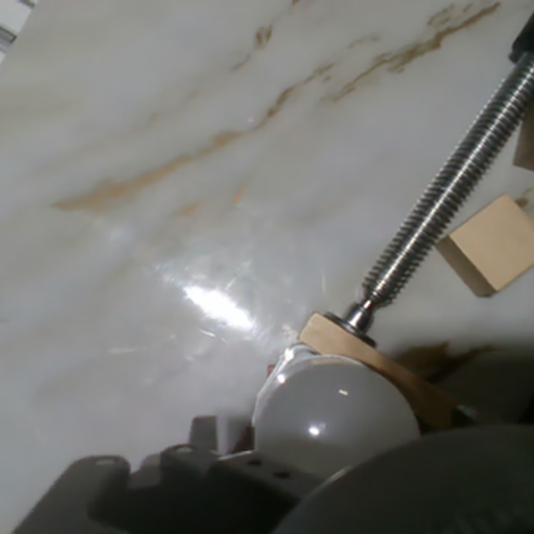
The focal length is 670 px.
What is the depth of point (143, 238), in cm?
32.2
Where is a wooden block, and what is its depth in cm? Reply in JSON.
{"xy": [499, 244], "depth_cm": 27.7}
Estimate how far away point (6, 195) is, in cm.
33.2
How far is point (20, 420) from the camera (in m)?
0.320
